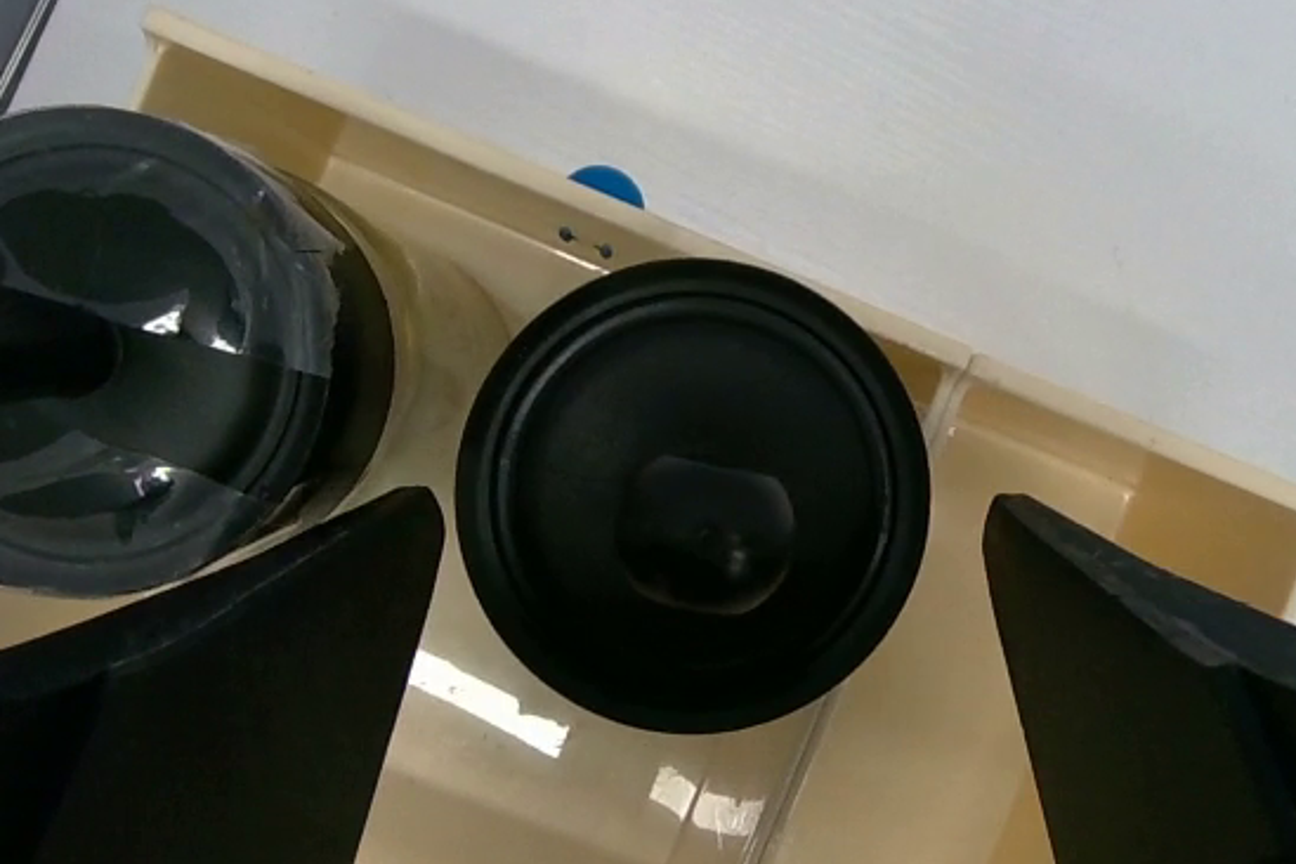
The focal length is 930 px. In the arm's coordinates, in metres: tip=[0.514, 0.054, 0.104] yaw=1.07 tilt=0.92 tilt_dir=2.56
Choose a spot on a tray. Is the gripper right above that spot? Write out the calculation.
Tray: at (836, 829)
Going straight down, the gripper lands at: (711, 512)
Gap right in the picture ≈ 0.036 m
Gap up in the picture ≈ -0.086 m
Picture right, in the arm's axes = (cos(yaw), sin(yaw)) = (cos(1.07), sin(1.07)) = (0.480, 0.877)
Picture up, in the arm's axes = (-sin(yaw), cos(yaw)) = (-0.877, 0.480)
Move = gap right * picture right + gap up * picture up = 0.036 * (0.480, 0.877) + (-0.086) * (-0.877, 0.480) = (0.093, -0.010) m
Goal = tip + move = (0.514, 0.054) + (0.093, -0.010) = (0.607, 0.044) m
Distance to move = sqrt(0.093^2 + (-0.010)^2) = 0.094 m
Lined up (within 0.02 m)? 0.094 >= 0.02, so no
